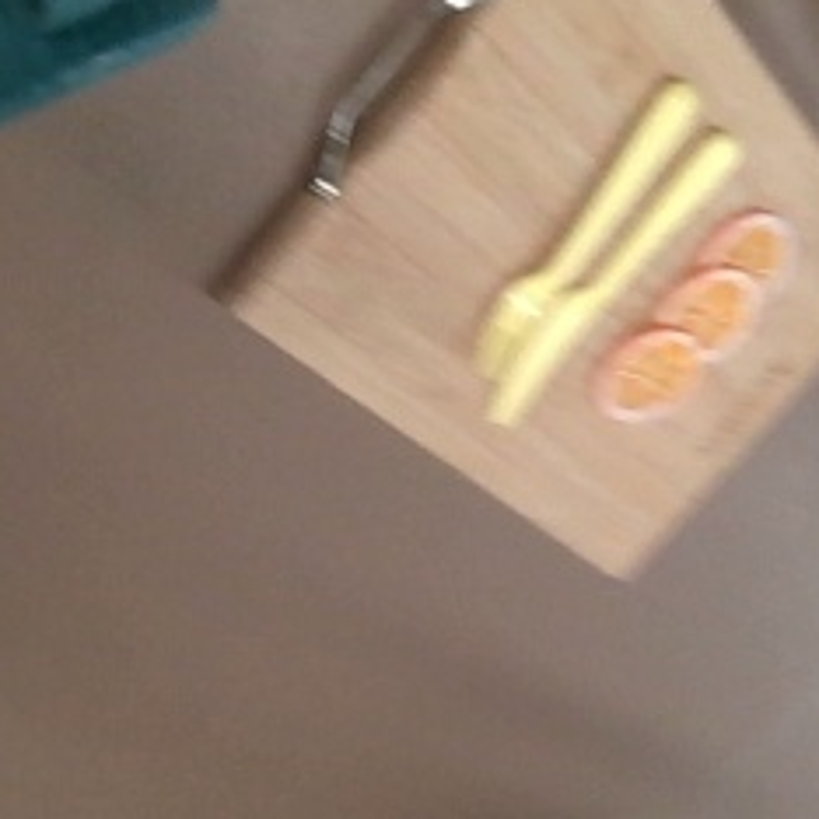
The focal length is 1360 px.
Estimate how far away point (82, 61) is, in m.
0.23
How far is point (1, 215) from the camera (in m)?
0.52
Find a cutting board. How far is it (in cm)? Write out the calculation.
Position in the image: (369, 285)
Edge pixels: (424, 447), (755, 53)
Apparent span = sqrt((755 - 424)^2 + (447 - 53)^2) = 515 px
Physical span: about 23.8 cm
Distance = focal length * physical span / apparent span = 1360 * 23.8 / 515 = 62.9 cm
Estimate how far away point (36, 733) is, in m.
0.67
